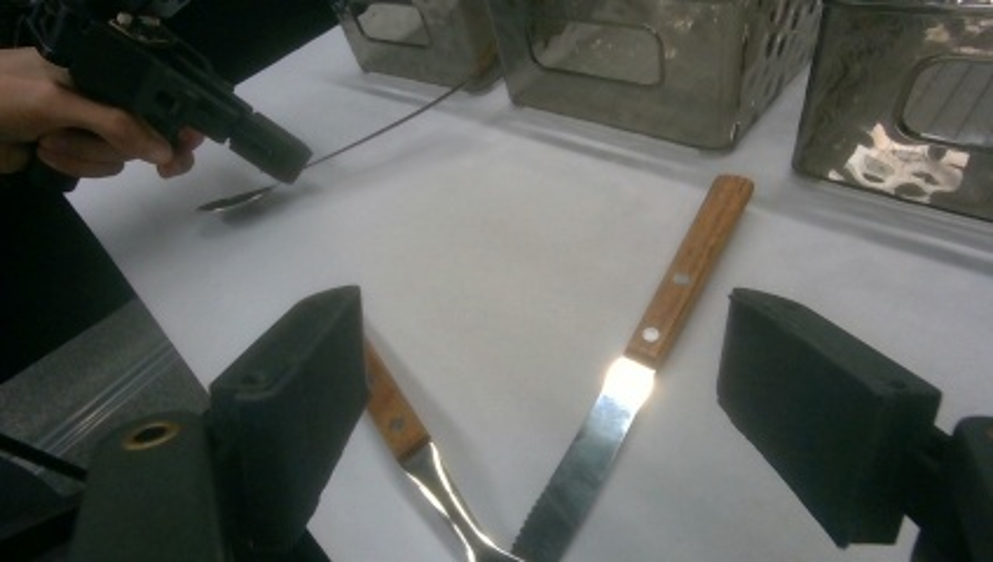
**If the handle at (706, 240) and the knife at (556, 516) are sorted by x with reverse=True, which ends up last, the handle at (706, 240) or the knife at (556, 516)?**
The knife.

**If the photo were rotated 180 degrees, would the knife at (556, 516) be to the right or left of the handle at (706, 240)?**
Right.

